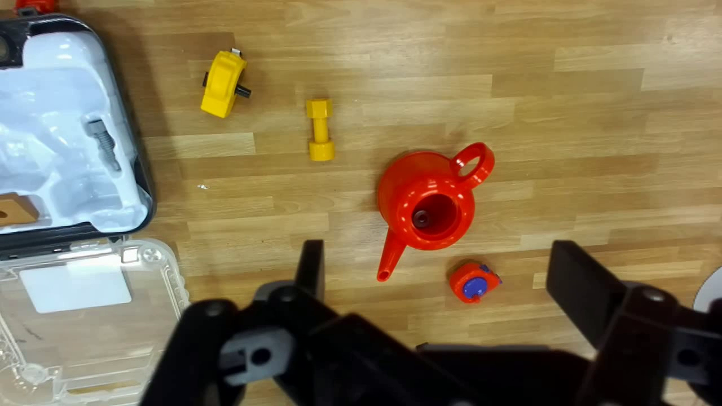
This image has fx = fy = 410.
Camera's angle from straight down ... 24°
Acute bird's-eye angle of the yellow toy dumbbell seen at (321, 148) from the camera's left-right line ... 90°
